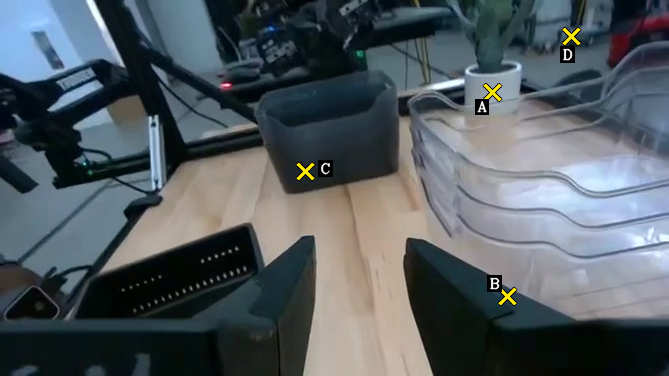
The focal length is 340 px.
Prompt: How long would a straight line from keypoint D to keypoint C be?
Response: about 155.5 inches

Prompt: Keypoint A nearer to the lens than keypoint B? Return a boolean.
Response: false

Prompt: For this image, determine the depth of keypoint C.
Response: about 19.0 inches

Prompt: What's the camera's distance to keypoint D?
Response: about 128.9 inches

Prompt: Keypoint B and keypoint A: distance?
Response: about 23.2 inches

